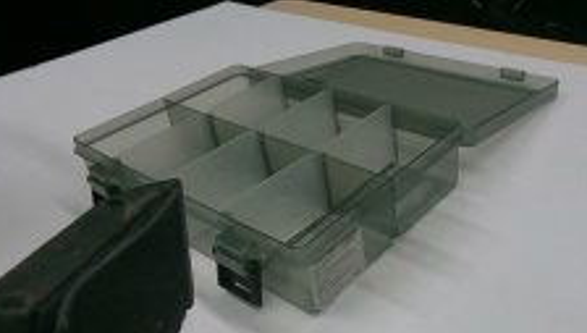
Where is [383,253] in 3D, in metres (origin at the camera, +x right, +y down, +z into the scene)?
(0.046, 0.044, 0.288)

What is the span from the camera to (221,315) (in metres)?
0.272

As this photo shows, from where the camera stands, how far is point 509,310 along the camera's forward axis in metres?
0.239

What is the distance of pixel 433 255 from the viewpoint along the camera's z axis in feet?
0.913

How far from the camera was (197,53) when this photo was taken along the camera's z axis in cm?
58.3

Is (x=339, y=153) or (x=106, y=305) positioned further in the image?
(x=339, y=153)

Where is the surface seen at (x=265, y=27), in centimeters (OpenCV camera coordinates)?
(-2.8, -15.0, 63.2)

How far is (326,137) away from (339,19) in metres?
0.311

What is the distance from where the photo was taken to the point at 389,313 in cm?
25.2

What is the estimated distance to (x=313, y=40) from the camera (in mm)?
574

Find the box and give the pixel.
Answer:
(273,174)

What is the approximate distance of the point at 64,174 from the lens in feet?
1.359

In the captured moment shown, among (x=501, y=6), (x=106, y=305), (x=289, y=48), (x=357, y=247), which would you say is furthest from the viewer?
(x=501, y=6)

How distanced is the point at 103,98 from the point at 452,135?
13.06 inches

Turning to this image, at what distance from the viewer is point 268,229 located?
286mm

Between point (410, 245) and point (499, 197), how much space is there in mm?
63

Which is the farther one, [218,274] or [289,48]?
[289,48]

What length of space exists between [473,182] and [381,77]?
166 mm
